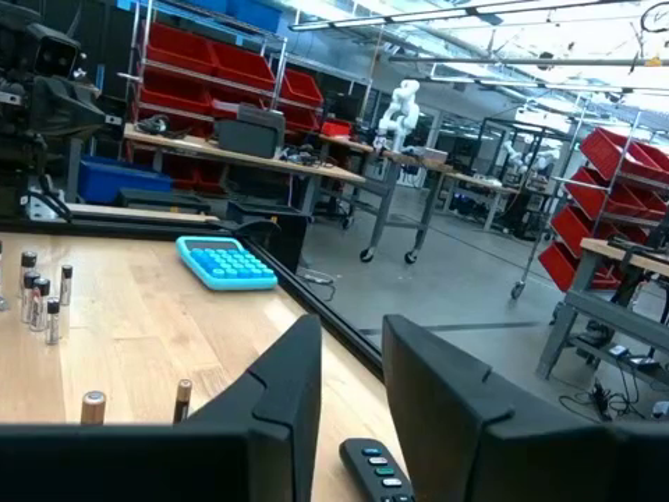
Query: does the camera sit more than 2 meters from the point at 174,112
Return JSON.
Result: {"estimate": true}
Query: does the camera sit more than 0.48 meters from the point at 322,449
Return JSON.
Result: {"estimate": false}
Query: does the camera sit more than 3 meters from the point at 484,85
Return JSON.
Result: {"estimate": true}
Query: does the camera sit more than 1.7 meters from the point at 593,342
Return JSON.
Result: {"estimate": true}
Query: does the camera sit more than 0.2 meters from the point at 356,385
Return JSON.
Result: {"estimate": true}
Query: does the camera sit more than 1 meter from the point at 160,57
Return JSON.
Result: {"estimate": true}
